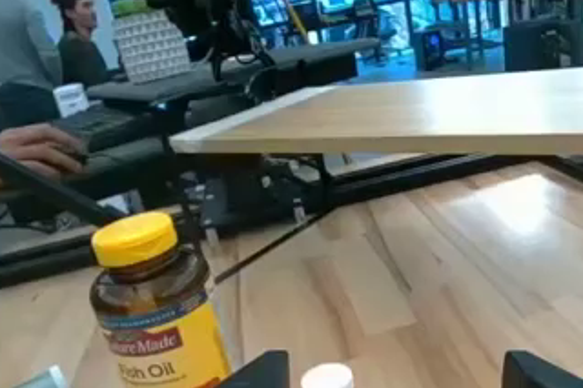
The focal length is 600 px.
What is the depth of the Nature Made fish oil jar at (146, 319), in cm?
31.6
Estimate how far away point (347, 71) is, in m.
1.171
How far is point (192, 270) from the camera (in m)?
0.327
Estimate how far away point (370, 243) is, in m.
0.606
